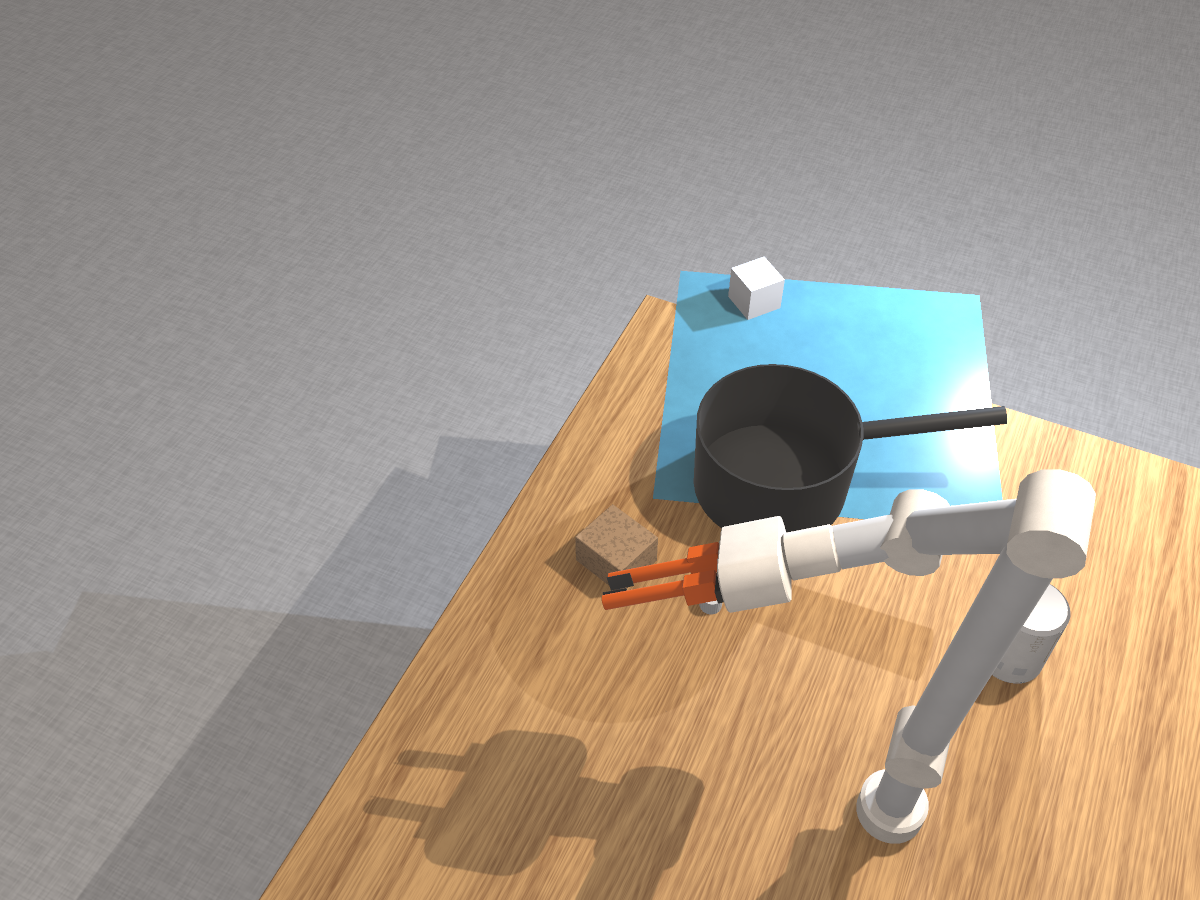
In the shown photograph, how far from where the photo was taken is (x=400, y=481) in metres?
2.498

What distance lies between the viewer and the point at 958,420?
4.633 feet

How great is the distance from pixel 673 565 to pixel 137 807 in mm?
1361

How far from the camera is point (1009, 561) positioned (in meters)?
0.863

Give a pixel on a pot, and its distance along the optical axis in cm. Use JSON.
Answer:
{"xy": [791, 445], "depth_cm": 155.6}

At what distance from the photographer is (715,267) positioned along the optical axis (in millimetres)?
2919

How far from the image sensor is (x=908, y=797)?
116.6cm

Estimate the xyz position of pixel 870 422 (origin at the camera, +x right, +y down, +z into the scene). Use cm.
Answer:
(32.5, -3.3, 143.3)

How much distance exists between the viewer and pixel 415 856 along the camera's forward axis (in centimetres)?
121.6

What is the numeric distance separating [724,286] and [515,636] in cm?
65.5

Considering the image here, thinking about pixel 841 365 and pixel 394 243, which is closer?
pixel 841 365

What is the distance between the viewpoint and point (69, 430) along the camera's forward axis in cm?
259.0

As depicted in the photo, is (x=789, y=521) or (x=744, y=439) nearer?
(x=789, y=521)

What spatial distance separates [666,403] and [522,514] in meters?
0.263

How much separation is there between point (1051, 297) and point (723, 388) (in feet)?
5.461

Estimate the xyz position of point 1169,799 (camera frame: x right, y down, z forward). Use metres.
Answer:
(0.598, 0.367, 1.252)

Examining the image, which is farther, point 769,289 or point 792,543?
point 769,289

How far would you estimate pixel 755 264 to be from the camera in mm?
1704
